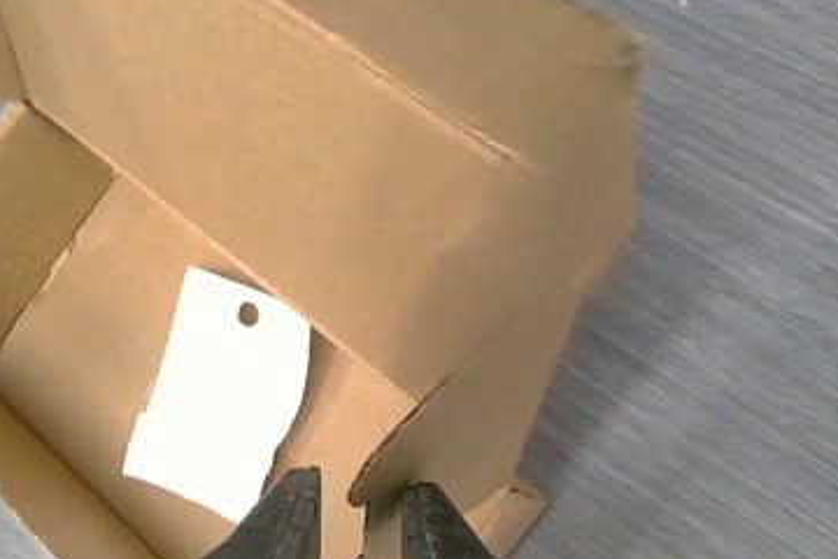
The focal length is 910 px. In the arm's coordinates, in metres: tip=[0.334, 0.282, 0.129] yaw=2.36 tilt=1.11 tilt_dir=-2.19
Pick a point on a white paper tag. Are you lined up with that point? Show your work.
White paper tag: at (212, 427)
Spot straight below the gripper: (488, 532)
Gap right in the picture: about -0.083 m
Gap up in the picture: about 0.031 m
Picture right, in the arm's axes = (cos(yaw), sin(yaw)) = (cos(2.36), sin(2.36)) = (-0.710, 0.704)
Picture up, in the arm's axes = (-sin(yaw), cos(yaw)) = (-0.704, -0.710)
Move = gap right * picture right + gap up * picture up = -0.083 * (-0.710, 0.704) + 0.031 * (-0.704, -0.710) = (0.037, -0.080) m
Goal = tip + move = (0.334, 0.282) + (0.037, -0.080) = (0.371, 0.202) m
Length of the move = sqrt(0.037^2 + (-0.080)^2) = 0.088 m
Lined up (within 0.02 m)? 0.088 >= 0.02, so no
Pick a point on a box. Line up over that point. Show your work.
Box: at (273, 85)
Spot straight below the gripper: (488, 532)
Gap right in the picture: about -0.014 m
Gap up in the picture: about 0.072 m
Picture right, in the arm's axes = (cos(yaw), sin(yaw)) = (cos(2.36), sin(2.36)) = (-0.710, 0.704)
Picture up, in the arm's axes = (-sin(yaw), cos(yaw)) = (-0.704, -0.710)
Move = gap right * picture right + gap up * picture up = -0.014 * (-0.710, 0.704) + 0.072 * (-0.704, -0.710) = (-0.041, -0.061) m
Goal = tip + move = (0.334, 0.282) + (-0.041, -0.061) = (0.293, 0.221) m
Length of the move = sqrt((-0.041)^2 + (-0.061)^2) = 0.073 m
Lined up already (within 0.02 m)? 0.073 >= 0.02, so no
